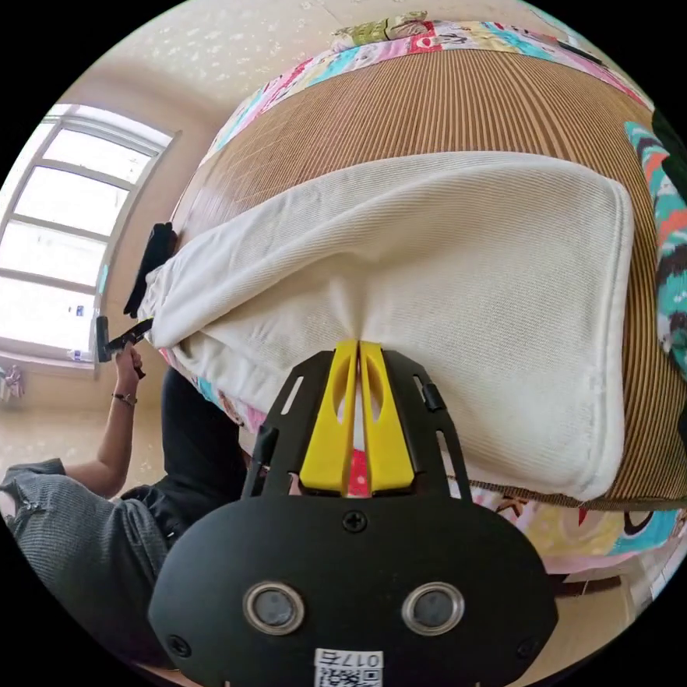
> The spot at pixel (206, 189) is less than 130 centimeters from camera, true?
yes
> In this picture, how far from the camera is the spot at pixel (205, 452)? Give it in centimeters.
about 43.0 centimeters
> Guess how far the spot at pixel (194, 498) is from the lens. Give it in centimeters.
about 33.3 centimeters
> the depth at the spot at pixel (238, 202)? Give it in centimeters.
about 38.2 centimeters
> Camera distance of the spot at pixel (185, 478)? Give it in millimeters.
about 375 millimeters
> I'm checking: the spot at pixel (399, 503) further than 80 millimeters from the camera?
no
